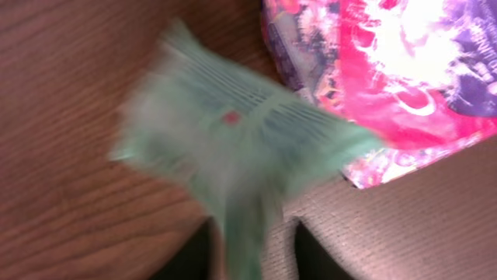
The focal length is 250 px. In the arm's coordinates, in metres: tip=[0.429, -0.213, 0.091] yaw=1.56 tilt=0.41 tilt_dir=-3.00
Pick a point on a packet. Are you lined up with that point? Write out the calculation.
Packet: pixel (221, 134)
Going straight down, the gripper lands at: (255, 189)
Error right in the image ~ -0.023 m
Error up in the image ~ 0.034 m
Image right, in the arm's axes = (cos(yaw), sin(yaw)) = (cos(1.56), sin(1.56)) = (0.011, 1.000)
Image up, in the arm's axes = (-sin(yaw), cos(yaw)) = (-1.000, 0.011)
Move = error right * image right + error up * image up = -0.023 * (0.011, 1.000) + 0.034 * (-1.000, 0.011) = (-0.034, -0.023) m
Goal = tip + move = (0.429, -0.213) + (-0.034, -0.023) = (0.395, -0.236) m
Distance to move = sqrt((-0.034)**2 + (-0.023)**2) = 0.041 m
Lined up (within 0.02 m)? 0.041 >= 0.02, so no
